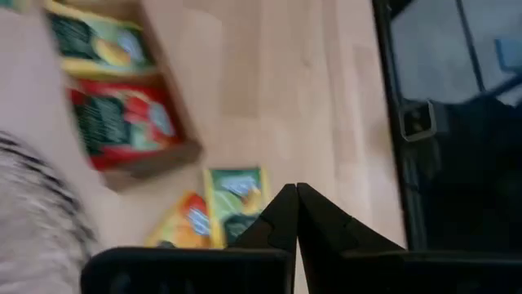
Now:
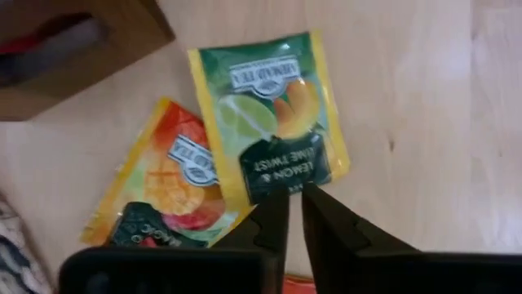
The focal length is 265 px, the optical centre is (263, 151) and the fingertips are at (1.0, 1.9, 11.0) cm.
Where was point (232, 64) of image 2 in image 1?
[225, 177]
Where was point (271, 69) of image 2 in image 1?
[242, 181]
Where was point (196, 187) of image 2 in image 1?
[197, 235]
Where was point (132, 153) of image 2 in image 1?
[167, 214]
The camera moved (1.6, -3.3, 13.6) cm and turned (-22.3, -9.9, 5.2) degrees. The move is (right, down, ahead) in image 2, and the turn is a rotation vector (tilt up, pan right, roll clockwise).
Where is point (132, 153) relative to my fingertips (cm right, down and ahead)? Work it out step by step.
Match in image 1: (167, 214)
Lens distortion: small
Corrected for the turn = (167, 214) rotated by (22.3, 9.9, -5.2) degrees = (219, 115)
Disparity in x = 219 - 132 = 87 px
Pixels from centre = 219 - 263 = -44 px
Depth = (focal length * move right - pixels from centre * move ahead) / disparity = (265 * 1.6 - (-44) * 13.6) / 87 = (424 - (-598.4)) / 87 = 1022.4 / 87 = 11.8 cm
Right of the camera = (x - centre x) * depth / focal length = (132 - 263) * 11.8 / 265 = -5.8 cm
Down from the camera = (y - centre y) * depth / focal length = (153 - 151) * 11.8 / 265 = 0.1 cm
Offset = (right, down, depth) - fingertips = (-5.8, 0.1, 11.8) - (1.0, 1.9, 11.0) = (-6.8, -1.8, 0.8) cm
Between the fingers? no
